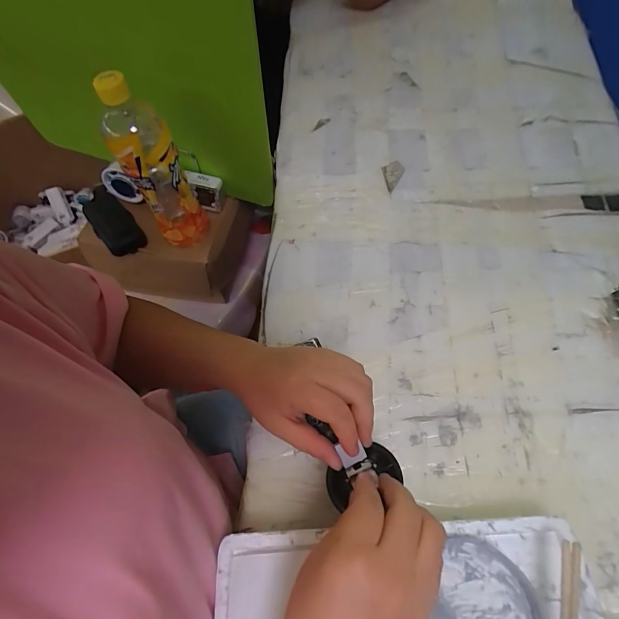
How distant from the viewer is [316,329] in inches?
16.03

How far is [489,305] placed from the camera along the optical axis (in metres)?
0.403

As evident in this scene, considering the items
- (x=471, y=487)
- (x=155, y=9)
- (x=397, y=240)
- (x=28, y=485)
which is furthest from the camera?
(x=397, y=240)

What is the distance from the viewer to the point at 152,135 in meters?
0.411

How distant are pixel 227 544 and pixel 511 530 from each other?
0.221 metres

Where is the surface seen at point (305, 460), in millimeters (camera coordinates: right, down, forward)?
(-4, 142, 355)

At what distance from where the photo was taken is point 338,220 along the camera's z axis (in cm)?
46.2

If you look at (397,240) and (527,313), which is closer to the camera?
(527,313)

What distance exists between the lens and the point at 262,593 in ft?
0.918

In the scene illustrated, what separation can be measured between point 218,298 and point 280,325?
25.9 centimetres

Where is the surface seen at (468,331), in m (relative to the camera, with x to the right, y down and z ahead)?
(0.166, 0.023, 0.395)

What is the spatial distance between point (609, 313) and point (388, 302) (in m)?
0.228

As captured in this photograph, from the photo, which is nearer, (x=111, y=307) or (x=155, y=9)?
(x=155, y=9)

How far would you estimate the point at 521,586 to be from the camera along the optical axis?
0.905 ft

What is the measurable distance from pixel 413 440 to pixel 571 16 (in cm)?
67.5

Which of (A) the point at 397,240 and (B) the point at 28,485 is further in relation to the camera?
(A) the point at 397,240

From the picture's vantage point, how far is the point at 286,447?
36.1 centimetres

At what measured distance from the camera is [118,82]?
337 mm

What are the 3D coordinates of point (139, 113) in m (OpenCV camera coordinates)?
(-0.178, -0.206, 0.397)

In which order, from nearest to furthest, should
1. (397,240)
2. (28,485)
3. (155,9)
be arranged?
(28,485) < (155,9) < (397,240)

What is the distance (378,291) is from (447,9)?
1.647 feet

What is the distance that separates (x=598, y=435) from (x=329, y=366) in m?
0.263

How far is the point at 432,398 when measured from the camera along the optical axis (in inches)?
14.57
